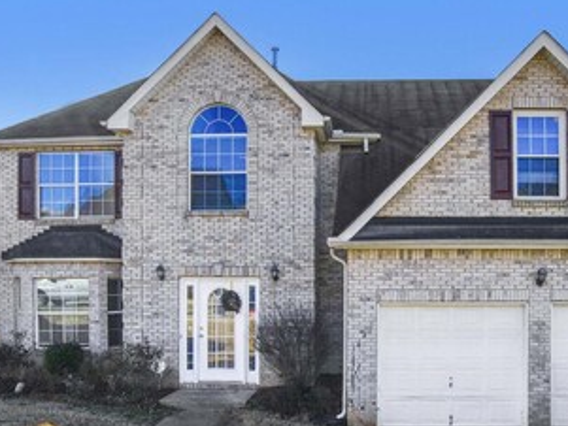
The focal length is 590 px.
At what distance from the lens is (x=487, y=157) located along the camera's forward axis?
10.5 m

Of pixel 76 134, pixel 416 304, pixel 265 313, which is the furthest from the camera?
pixel 76 134

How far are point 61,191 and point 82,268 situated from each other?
2308 millimetres

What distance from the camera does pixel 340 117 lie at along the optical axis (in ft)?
50.5

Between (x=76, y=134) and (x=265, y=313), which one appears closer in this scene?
(x=265, y=313)

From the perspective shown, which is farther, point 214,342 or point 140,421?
point 214,342

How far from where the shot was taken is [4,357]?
13440 millimetres

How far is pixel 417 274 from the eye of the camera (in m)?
10.0

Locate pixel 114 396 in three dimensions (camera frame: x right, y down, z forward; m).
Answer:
(-3.37, 3.73, 12.26)

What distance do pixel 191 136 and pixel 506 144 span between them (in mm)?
6894

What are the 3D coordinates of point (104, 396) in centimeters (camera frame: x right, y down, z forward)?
(-357, 375, 1235)

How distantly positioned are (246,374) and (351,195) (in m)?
4.73

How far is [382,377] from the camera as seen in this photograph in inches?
392

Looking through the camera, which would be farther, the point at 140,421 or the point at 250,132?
the point at 250,132

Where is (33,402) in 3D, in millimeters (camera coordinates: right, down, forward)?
(-4895, 3787, 12265)

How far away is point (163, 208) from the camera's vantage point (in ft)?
44.6

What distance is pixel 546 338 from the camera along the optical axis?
952cm

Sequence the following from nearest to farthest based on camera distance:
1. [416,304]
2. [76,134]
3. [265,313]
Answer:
[416,304] → [265,313] → [76,134]

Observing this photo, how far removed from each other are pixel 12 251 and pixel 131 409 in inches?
233

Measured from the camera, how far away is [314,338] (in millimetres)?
12018

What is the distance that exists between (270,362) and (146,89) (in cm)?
654

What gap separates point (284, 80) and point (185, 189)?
10.6 ft

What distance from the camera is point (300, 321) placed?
39.7 feet
